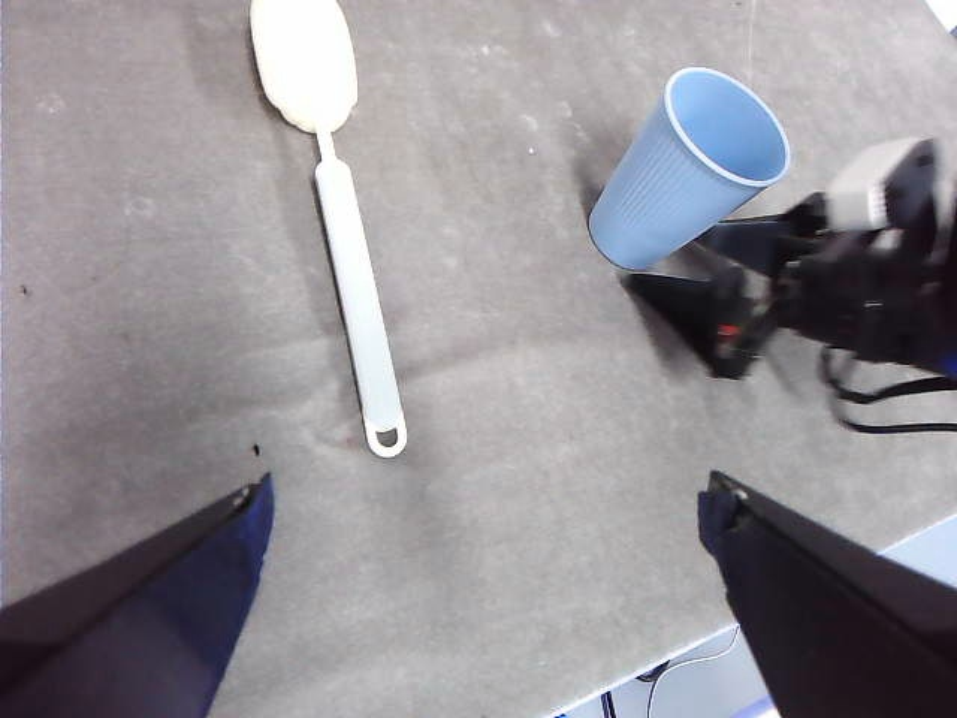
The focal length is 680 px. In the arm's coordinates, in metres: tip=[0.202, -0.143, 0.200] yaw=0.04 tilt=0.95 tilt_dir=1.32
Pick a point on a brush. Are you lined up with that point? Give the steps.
Brush: pixel (352, 286)
Where the gripper would land if it went straight down: (323, 642)
Offset right in the picture ≈ -0.009 m, ignoring height (the point only appears right of the landing spot because of the viewpoint)
Offset up in the picture ≈ 0.168 m
Picture right, in the arm's axes = (cos(yaw), sin(yaw)) = (cos(0.04), sin(0.04)) = (0.999, 0.040)
Picture up, in the arm's axes = (-sin(yaw), cos(yaw)) = (-0.040, 0.999)
Move = offset right × picture right + offset up × picture up = -0.009 × (0.999, 0.040) + 0.168 × (-0.040, 0.999) = (-0.016, 0.167) m
Target = tip + move = (0.202, -0.143) + (-0.016, 0.167) = (0.186, 0.024) m
Distance to move = √((-0.016)² + 0.167²) = 0.168 m
Lined up (within 0.02 m)? 0.168 ≥ 0.02, so no
